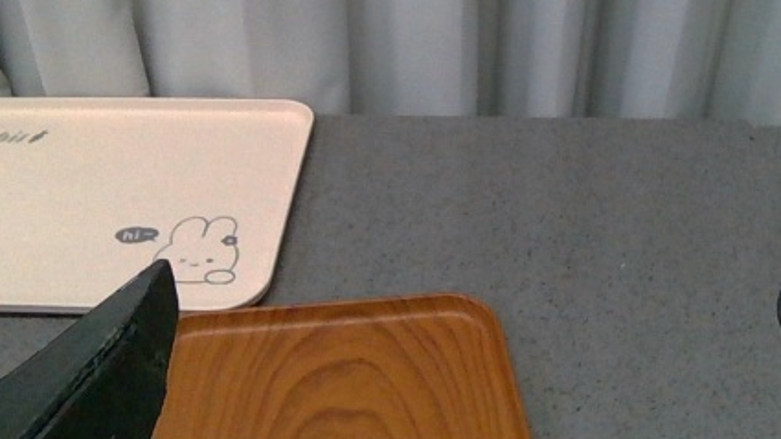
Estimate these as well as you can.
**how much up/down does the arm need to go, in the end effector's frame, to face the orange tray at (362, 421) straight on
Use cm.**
Down: 28.3 cm

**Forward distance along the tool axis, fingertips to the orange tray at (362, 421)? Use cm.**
19.1 cm

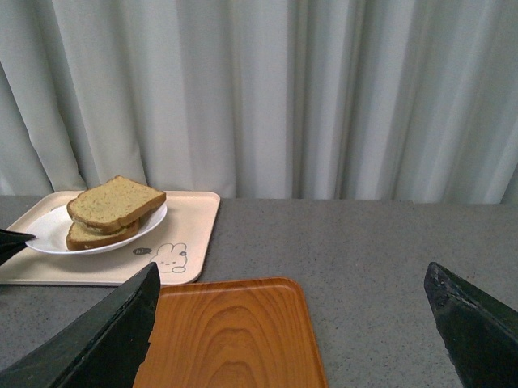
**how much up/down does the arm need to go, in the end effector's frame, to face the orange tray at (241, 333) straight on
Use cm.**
Down: 28.2 cm

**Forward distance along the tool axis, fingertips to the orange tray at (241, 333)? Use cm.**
18.9 cm

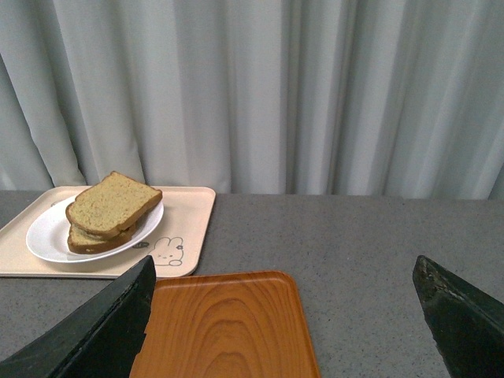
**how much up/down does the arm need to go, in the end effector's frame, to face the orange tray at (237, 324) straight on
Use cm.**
Down: 28.3 cm

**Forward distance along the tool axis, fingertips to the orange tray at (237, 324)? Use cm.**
19.1 cm

